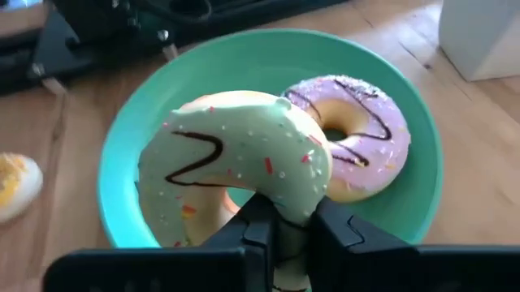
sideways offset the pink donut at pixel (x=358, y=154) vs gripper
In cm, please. It comes to 3.8 centimeters to the right.
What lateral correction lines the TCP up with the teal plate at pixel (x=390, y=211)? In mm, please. Approximately 53 millimeters to the right.
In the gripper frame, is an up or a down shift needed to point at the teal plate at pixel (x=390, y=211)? Go down.
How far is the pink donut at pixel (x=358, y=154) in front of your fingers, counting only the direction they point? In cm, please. Around 3.0 centimeters forward.
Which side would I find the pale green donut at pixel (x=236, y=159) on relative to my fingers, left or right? Easy: left.
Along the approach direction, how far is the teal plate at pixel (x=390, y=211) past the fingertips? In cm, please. The teal plate at pixel (x=390, y=211): 1.6 centimeters.
